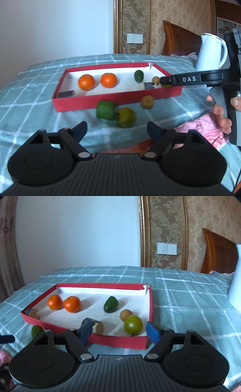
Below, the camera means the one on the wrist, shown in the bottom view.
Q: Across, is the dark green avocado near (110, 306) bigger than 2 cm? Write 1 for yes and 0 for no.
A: 1
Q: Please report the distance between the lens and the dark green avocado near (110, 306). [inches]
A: 9.8 in
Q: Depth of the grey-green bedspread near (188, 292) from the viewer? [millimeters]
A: 325 mm
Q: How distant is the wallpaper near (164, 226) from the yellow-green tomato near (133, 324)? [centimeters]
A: 80.4 cm
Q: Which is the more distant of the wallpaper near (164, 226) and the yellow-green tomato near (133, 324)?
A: the wallpaper
